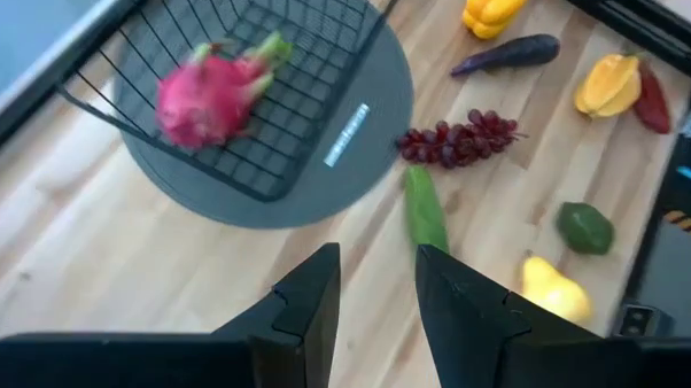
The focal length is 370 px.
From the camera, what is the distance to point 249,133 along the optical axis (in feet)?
1.487

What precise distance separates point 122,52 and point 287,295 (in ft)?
1.662

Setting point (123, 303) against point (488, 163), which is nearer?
point (123, 303)

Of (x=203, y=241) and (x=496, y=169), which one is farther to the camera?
(x=496, y=169)

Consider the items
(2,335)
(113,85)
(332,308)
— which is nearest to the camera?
(332,308)

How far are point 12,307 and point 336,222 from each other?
34.5 centimetres

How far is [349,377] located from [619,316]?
34.4cm

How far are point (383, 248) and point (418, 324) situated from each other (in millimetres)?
95

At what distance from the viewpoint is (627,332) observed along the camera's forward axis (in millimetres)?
431

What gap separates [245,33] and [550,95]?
43.3 cm

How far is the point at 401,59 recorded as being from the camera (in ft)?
1.671

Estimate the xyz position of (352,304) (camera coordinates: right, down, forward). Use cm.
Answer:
(0.9, 12.6, 42.2)

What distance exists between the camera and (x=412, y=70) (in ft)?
1.668

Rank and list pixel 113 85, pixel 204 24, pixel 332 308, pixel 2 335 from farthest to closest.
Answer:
1. pixel 204 24
2. pixel 113 85
3. pixel 2 335
4. pixel 332 308

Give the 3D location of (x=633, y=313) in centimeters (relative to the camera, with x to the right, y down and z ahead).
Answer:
(34.6, 14.4, 43.6)

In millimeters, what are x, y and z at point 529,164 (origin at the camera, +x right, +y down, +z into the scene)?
(249, -39, 497)

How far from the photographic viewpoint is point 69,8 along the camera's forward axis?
45.9 centimetres

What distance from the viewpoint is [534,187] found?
490 millimetres

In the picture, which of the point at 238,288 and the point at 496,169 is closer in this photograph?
the point at 238,288

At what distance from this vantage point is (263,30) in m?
0.491

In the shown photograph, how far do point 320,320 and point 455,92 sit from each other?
49.5 centimetres

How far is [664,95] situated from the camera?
0.532 metres

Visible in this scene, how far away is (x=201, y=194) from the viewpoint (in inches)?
16.92
